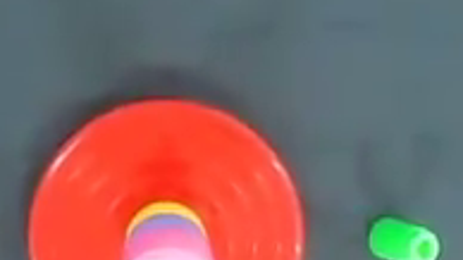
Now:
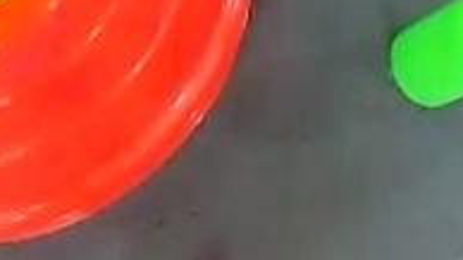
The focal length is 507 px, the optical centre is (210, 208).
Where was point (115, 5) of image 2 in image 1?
out of view
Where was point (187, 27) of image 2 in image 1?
out of view
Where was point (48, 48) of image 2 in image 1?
out of view
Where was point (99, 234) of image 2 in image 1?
out of view
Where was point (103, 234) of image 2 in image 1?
out of view
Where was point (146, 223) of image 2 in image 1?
out of view
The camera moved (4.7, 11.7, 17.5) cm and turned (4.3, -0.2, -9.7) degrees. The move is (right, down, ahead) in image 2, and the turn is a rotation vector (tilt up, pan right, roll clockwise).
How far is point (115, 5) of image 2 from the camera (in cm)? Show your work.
Same point in image 1: out of view, so can't triangulate
Depth ~ 12.7 cm
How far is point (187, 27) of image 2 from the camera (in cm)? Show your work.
Same point in image 1: out of view, so can't triangulate
Depth ~ 12.9 cm
